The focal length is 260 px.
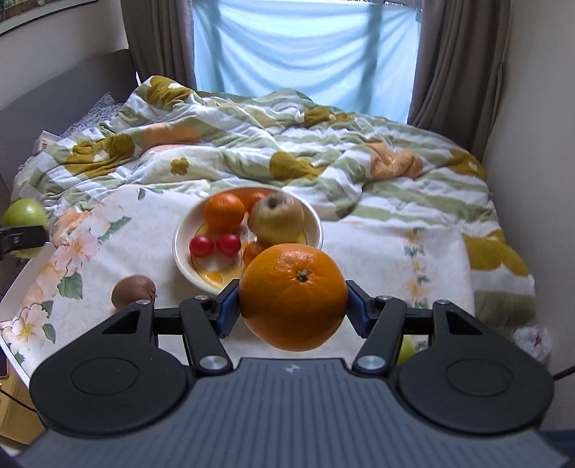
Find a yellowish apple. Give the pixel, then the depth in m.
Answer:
(276,217), 0.319 m

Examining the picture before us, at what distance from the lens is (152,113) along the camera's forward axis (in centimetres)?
99.5

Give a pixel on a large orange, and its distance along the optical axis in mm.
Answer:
(293, 297), 107 mm

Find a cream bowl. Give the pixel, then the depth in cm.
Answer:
(186,252), 33.5 cm

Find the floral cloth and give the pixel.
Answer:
[395, 259]

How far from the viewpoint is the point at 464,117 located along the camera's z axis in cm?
107.5

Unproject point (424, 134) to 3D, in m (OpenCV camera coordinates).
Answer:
(0.608, -0.396, 1.072)

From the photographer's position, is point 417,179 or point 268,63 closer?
point 417,179

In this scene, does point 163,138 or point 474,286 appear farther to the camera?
point 163,138

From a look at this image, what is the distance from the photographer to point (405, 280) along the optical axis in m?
0.326

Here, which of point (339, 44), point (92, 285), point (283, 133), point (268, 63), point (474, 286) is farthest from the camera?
point (268, 63)

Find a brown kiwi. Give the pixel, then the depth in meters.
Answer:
(133,290), 0.263 meters

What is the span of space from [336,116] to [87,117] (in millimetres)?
1262

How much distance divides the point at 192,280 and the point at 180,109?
0.892 metres

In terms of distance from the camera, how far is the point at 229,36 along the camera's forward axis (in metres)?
1.271

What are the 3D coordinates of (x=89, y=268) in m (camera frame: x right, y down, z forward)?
(-0.307, 0.071, 0.320)

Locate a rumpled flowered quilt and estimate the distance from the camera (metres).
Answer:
[251, 144], 0.877 metres

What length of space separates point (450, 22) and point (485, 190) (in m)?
0.778

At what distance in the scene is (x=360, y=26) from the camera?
3.553ft

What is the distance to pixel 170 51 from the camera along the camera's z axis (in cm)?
121.2

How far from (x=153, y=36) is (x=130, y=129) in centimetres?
72.6

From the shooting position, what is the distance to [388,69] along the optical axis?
1206 mm

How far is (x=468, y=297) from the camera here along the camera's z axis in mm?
288
